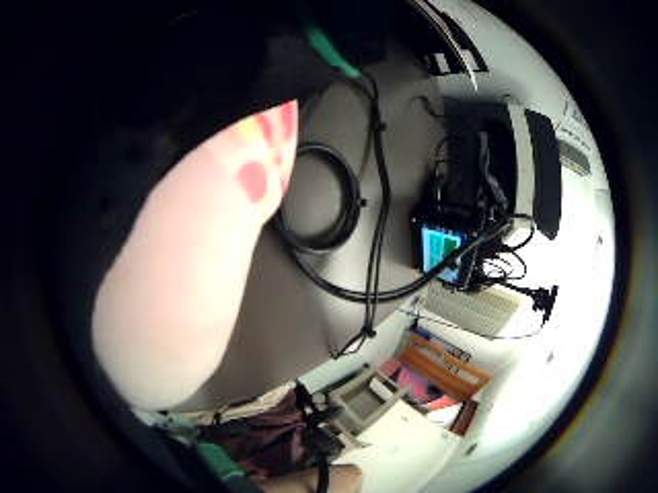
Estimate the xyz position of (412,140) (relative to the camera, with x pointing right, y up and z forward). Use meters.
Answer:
(0.117, 0.146, 0.193)

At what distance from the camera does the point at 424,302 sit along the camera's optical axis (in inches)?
78.74

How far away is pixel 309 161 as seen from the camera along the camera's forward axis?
118 millimetres

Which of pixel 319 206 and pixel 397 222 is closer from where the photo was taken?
pixel 319 206

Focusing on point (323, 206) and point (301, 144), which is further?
point (323, 206)

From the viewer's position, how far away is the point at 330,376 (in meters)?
1.14

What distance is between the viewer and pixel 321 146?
109 mm

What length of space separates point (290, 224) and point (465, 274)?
0.837 ft

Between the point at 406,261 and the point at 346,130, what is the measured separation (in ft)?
0.74

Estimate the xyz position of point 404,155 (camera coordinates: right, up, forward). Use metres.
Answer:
(0.097, 0.115, 0.188)

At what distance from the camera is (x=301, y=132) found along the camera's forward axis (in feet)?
0.35

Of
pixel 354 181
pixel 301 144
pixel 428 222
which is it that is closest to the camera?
pixel 301 144

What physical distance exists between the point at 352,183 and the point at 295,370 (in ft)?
0.82

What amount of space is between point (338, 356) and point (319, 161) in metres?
0.25

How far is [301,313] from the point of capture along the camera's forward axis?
0.15 metres

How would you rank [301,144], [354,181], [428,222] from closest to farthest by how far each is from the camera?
[301,144] → [354,181] → [428,222]

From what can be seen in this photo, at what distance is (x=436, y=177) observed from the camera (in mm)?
233

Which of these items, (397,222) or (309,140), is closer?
(309,140)

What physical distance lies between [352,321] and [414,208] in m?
0.20

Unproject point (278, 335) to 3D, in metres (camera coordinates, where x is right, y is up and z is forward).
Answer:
(-0.059, -0.105, 0.142)

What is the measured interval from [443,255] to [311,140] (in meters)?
0.23

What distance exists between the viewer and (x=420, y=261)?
26.1cm

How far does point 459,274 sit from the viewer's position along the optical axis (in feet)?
0.65
